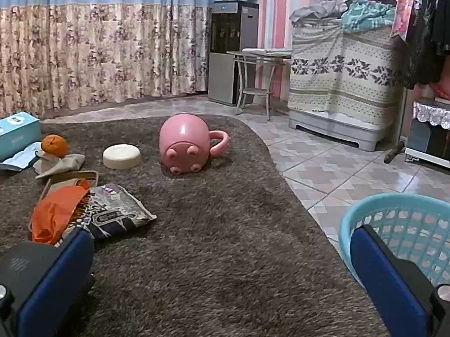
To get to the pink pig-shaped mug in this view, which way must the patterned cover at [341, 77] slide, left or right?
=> left
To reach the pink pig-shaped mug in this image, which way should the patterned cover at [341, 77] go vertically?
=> down
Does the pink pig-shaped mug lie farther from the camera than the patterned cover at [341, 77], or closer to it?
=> closer
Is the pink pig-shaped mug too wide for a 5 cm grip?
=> Yes
